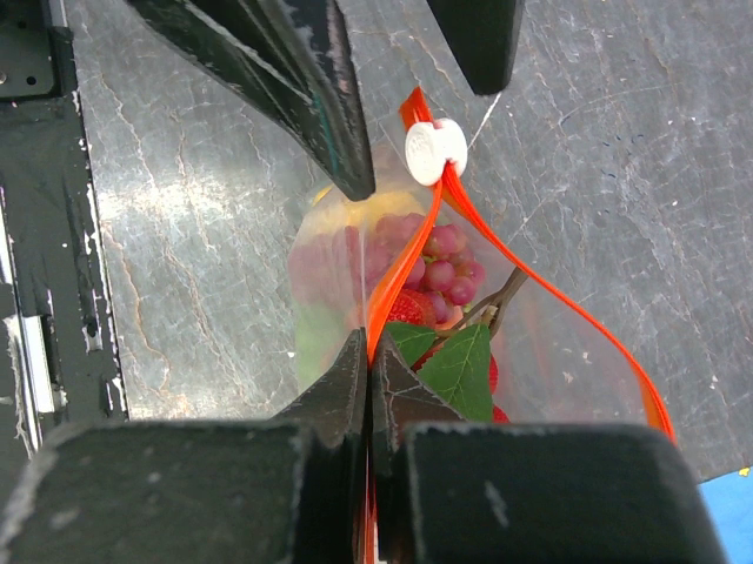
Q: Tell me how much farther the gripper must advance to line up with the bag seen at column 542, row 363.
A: approx. 0.108m
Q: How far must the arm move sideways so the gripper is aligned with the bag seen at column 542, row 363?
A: 0.142m to the right
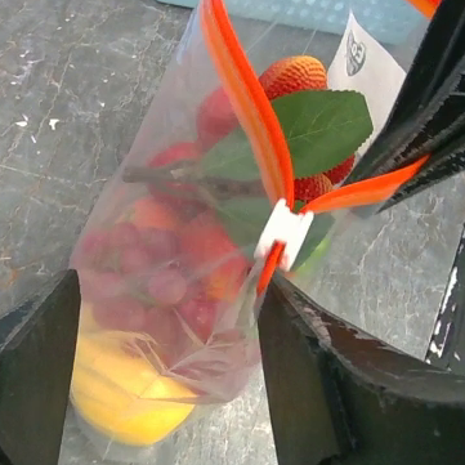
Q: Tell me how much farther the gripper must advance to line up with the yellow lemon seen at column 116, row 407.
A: approx. 0.006m
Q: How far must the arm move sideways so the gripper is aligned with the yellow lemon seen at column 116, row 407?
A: 0.026m to the left
